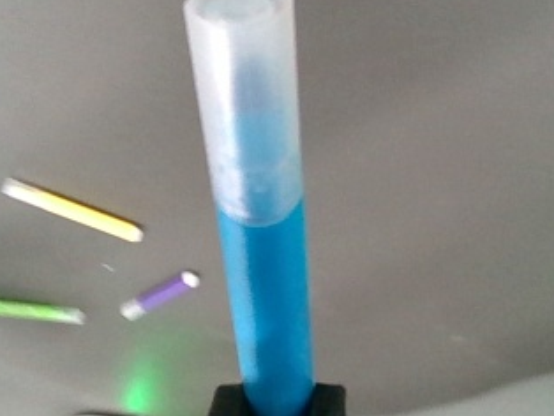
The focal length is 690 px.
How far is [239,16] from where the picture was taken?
96mm

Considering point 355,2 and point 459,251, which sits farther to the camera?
point 459,251

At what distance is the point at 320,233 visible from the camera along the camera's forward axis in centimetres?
68.5

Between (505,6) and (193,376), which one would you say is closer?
(505,6)

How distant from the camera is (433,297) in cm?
76.7

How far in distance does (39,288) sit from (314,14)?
52.4 centimetres

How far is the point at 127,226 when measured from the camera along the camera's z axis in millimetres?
700

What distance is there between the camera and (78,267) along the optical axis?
782 millimetres

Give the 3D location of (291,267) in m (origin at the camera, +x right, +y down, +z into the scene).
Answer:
(0.003, 0.011, 0.128)

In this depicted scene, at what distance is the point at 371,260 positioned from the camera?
71.7cm

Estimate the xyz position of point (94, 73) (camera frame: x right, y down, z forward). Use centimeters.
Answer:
(-14.2, -10.5, 53.7)

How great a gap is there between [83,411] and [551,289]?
2.635 feet

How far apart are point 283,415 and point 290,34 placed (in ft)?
0.283

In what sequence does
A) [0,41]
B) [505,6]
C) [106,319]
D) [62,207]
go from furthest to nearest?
[106,319] > [62,207] > [0,41] > [505,6]

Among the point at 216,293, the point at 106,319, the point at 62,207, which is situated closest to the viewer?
the point at 62,207

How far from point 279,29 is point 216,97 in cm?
1.4

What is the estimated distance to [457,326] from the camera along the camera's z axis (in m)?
0.821

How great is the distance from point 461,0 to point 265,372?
1.236 ft

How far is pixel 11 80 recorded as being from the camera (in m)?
0.551

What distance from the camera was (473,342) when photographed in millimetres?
853

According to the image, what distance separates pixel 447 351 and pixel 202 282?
334 mm

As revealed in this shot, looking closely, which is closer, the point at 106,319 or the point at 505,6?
the point at 505,6

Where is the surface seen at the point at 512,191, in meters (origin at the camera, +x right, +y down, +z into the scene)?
(0.213, -0.015, 0.608)
